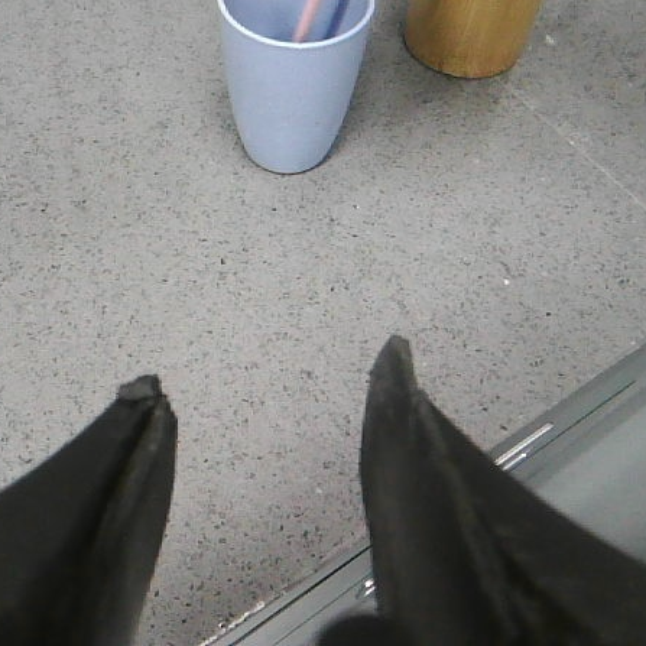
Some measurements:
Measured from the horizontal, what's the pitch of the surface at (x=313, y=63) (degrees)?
84 degrees
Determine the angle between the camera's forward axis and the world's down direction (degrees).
30 degrees
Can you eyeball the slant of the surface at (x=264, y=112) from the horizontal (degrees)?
81 degrees
